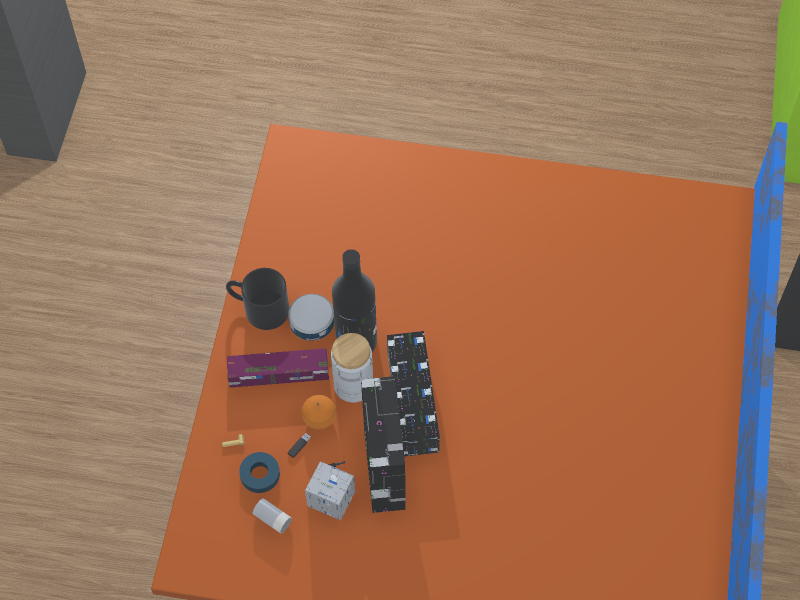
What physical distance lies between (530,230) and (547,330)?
0.221m

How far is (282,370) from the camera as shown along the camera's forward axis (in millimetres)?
2817

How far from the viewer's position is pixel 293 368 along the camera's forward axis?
2819mm

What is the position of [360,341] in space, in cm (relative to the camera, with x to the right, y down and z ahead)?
(-6.9, 7.3, 272.6)

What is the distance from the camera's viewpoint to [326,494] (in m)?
2.664

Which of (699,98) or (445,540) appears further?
(699,98)

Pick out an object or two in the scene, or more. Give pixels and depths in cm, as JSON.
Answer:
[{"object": "box", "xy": [330, 490], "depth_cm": 266.7}]

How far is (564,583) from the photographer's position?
8.719 ft

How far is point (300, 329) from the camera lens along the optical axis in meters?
2.866

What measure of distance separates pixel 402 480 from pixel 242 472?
12.22 inches

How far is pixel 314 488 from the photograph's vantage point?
266.9 cm

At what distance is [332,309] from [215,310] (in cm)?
116.1

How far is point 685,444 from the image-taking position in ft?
9.133

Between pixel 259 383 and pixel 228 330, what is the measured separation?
13.1 centimetres

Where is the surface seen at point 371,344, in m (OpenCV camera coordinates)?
(-0.052, 0.081, 2.851)

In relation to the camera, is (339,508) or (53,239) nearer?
(339,508)

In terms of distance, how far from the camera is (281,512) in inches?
106.07

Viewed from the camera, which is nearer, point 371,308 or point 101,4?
point 371,308
